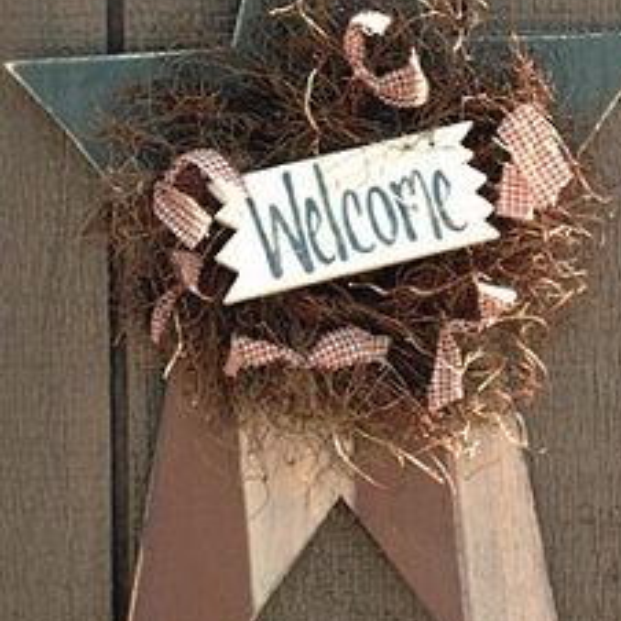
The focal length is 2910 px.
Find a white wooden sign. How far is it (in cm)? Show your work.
Position in the image: (353, 212)
Edges: (221, 248), (484, 179)
Size in pixels = √((484 − 221)² + (248 − 179)²) = 272 px
Physical size ≈ 14.6 cm
Depth = focal length × physical size / size in pixels = 2910 × 14.6 / 272 = 156.2 cm
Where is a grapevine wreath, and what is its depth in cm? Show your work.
Position in the image: (369, 314)
Edges: (177, 61), (539, 380)
Size in pixels = √((539 − 177)² + (380 − 61)²) = 482 px
Physical size ≈ 26.3 cm
Depth = focal length × physical size / size in pixels = 2910 × 26.3 / 482 = 158.8 cm
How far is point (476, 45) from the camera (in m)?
1.617
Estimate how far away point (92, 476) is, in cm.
164.7
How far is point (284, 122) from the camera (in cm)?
158.2
